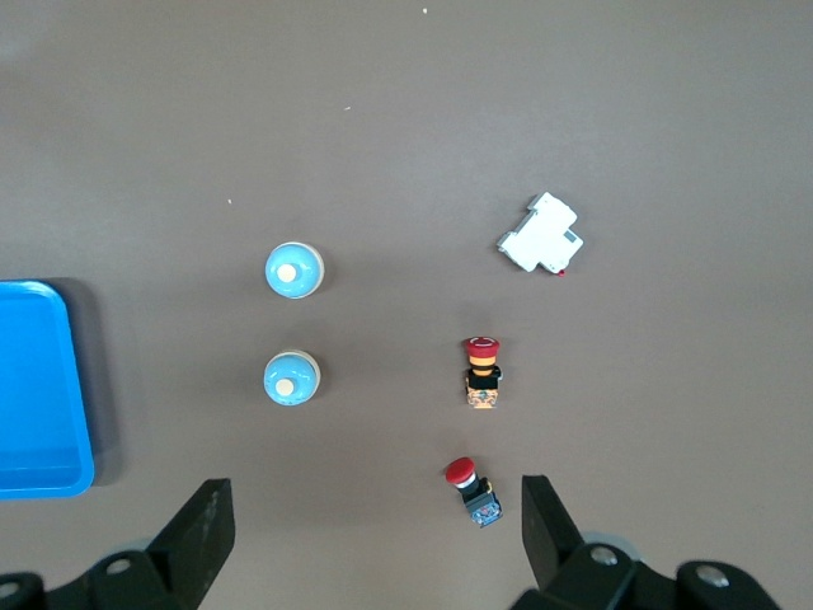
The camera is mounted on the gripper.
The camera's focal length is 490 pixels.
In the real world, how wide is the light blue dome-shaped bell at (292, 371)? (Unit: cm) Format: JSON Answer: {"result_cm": 6.0}
